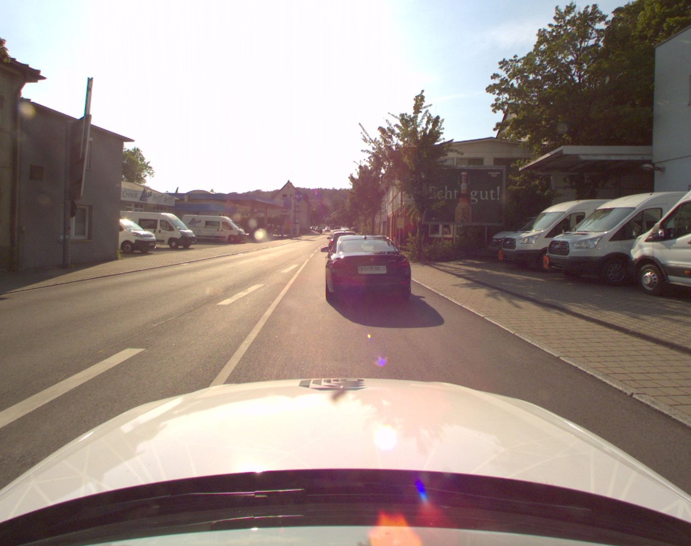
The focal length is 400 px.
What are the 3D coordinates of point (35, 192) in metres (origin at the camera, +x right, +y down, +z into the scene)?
(-10.78, -2.76, 13.04)

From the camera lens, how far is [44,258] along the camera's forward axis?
45.1 ft

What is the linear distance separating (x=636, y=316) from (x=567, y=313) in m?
1.01

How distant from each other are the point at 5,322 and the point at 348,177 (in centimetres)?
3106

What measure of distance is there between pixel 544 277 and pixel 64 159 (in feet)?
56.1

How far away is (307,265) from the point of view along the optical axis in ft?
55.0

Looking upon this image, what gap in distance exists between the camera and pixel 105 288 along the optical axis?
33.4ft

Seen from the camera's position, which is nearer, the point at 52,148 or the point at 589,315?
the point at 589,315

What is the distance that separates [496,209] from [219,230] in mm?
25770

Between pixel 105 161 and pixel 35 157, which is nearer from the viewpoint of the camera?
pixel 35 157

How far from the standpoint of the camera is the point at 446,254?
1821 cm

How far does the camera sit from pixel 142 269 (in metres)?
14.7

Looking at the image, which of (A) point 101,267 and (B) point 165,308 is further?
(A) point 101,267

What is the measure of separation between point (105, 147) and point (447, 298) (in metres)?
15.8

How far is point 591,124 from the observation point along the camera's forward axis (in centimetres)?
1685

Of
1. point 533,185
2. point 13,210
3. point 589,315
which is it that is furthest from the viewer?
point 533,185

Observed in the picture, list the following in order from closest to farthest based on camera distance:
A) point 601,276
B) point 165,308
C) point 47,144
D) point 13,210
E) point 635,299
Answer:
1. point 165,308
2. point 635,299
3. point 601,276
4. point 13,210
5. point 47,144

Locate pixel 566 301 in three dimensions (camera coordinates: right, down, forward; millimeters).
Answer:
(4441, 530, 8397)

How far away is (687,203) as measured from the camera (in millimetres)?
8149

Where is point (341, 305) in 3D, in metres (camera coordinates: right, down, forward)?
(-0.10, 0.61, 7.97)

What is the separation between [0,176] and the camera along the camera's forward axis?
11762 millimetres

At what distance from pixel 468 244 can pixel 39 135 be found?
18048 mm

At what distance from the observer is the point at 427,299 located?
336 inches
